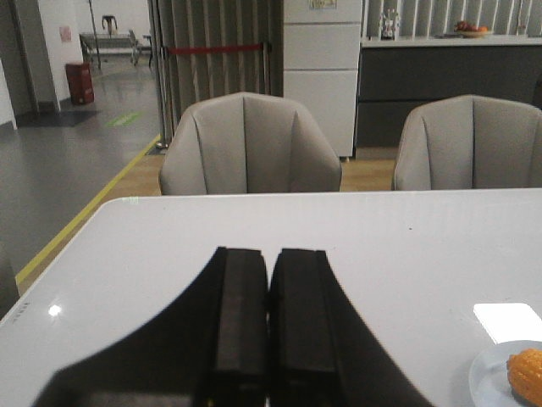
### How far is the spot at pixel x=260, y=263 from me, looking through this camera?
0.109 m

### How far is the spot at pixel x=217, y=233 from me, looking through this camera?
0.768 m

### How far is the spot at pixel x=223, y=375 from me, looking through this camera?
0.071 m

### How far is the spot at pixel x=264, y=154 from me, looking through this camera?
1.172 m

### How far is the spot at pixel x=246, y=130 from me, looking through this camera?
1.179 m

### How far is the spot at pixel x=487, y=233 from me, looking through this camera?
0.748 m

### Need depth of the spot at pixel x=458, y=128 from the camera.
1.090 m

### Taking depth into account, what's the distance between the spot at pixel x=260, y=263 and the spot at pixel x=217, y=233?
0.670 m

